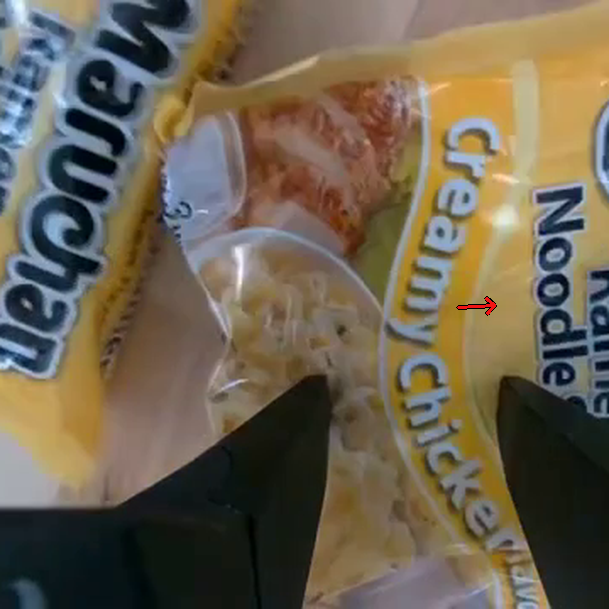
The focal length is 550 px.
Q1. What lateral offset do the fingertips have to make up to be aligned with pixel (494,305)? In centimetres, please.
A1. Right by 1.4 cm

